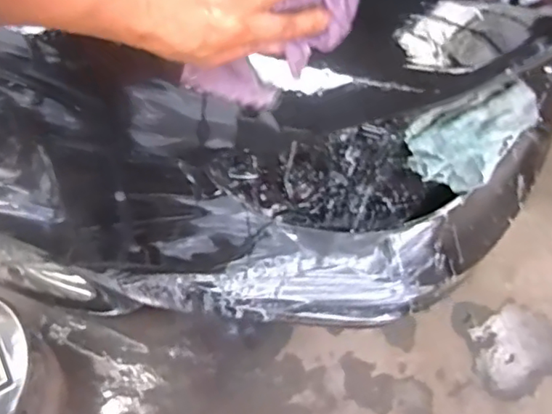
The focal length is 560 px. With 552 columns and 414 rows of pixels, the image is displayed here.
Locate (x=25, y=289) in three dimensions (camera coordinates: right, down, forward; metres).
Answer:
(-0.576, 0.189, 1.244)

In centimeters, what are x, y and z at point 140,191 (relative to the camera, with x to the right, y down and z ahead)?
(-16.0, -1.8, 64.3)

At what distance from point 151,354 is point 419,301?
2.404 ft

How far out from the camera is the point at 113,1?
0.422 metres

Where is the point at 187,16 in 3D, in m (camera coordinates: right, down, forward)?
(-0.073, -0.157, 0.442)

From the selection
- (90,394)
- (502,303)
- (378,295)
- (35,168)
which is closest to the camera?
(35,168)

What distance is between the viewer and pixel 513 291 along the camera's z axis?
1.557 metres

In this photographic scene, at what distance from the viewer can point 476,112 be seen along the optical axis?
0.651 m

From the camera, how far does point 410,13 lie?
21.37 inches

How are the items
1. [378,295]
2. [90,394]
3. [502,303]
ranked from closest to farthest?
[378,295] < [90,394] < [502,303]

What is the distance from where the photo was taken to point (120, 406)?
1310mm

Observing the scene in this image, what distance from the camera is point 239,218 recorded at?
0.663 metres

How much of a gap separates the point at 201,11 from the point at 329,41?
0.387ft

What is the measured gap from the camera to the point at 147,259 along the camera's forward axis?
774 millimetres

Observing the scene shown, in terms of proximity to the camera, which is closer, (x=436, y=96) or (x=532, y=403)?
(x=436, y=96)

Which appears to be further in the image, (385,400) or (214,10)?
(385,400)

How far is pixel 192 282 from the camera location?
0.838 m

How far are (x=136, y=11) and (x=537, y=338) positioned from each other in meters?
1.370

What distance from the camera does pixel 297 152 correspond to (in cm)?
59.8

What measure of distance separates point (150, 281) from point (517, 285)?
108.1 cm

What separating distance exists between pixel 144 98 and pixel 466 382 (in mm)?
1123

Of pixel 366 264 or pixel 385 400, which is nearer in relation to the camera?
pixel 366 264

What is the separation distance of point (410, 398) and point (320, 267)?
748 millimetres
